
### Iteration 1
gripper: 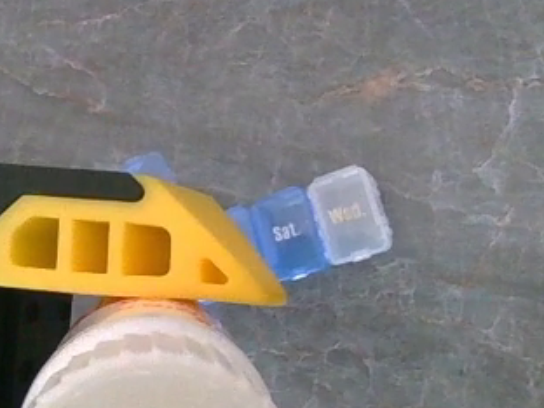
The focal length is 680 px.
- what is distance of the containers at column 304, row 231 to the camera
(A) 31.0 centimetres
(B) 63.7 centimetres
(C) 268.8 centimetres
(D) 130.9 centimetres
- A
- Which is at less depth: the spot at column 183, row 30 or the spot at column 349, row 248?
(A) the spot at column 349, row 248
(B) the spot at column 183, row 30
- A

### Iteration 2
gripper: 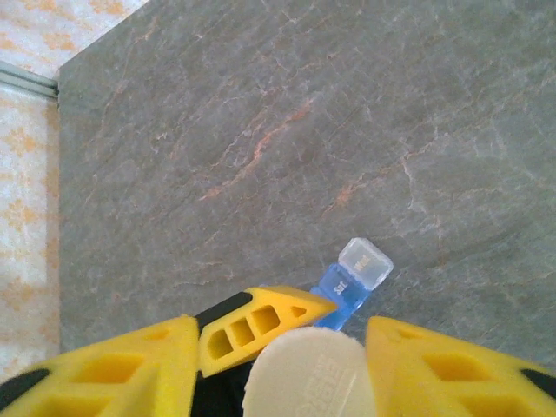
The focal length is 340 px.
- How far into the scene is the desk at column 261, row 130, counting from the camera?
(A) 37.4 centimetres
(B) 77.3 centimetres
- A
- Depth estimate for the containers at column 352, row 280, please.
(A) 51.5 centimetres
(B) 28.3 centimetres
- B
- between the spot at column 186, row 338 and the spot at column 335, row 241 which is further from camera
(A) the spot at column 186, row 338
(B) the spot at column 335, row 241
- B

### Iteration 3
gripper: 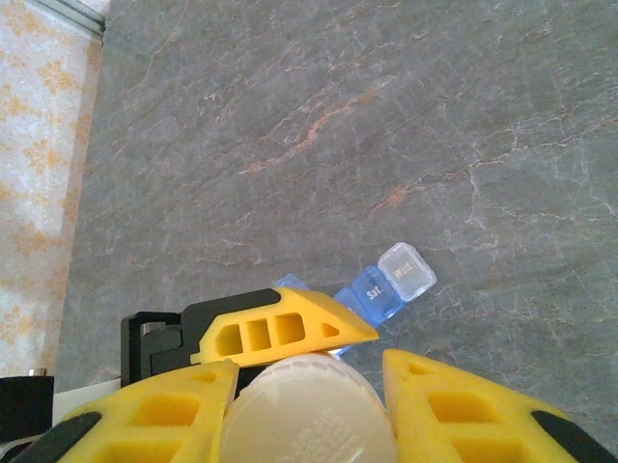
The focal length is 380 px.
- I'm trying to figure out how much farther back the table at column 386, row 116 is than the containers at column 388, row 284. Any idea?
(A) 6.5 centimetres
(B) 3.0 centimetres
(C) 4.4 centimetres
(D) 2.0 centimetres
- C

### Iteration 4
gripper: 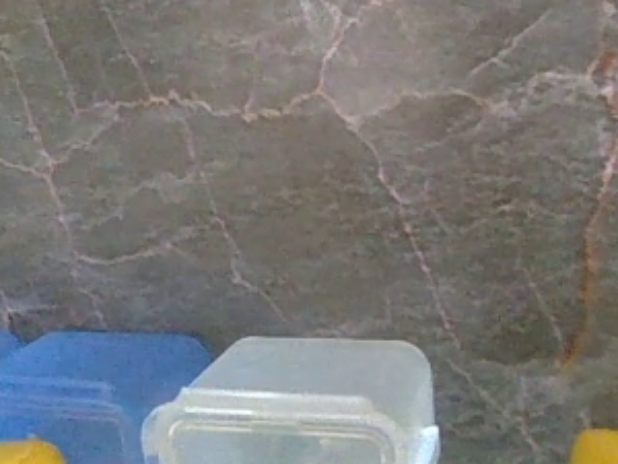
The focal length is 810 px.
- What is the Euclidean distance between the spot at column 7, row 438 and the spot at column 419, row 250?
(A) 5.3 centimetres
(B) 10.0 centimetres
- A
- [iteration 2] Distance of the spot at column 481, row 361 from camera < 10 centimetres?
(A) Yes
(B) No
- A

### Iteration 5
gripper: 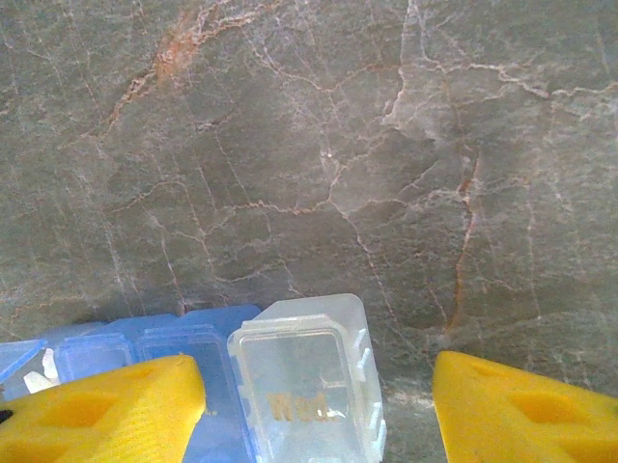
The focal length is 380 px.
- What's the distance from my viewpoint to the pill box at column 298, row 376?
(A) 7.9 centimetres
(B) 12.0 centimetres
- A
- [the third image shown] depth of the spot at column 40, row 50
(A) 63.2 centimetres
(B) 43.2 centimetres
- A
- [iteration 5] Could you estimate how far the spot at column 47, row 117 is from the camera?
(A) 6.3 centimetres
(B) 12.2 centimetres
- B
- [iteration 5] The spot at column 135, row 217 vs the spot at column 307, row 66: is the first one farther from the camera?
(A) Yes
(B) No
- A
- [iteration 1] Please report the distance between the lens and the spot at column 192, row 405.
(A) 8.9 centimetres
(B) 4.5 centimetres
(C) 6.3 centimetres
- A
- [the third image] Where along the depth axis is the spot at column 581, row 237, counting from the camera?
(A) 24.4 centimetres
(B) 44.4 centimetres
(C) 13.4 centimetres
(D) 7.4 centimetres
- A
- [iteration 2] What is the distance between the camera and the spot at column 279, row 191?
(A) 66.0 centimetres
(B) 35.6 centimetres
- B
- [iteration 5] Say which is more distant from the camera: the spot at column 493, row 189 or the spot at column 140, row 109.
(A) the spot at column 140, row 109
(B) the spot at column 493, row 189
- A
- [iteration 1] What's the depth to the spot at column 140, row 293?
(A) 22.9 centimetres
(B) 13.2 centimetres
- B
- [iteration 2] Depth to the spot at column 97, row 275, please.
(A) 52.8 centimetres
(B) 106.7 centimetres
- A
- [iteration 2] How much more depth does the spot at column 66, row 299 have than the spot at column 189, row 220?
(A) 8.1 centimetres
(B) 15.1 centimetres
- B
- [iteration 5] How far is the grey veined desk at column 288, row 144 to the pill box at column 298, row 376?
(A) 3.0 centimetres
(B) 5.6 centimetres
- B
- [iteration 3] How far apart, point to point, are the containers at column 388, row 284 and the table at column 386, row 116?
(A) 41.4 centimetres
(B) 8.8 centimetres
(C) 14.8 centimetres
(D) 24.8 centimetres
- C
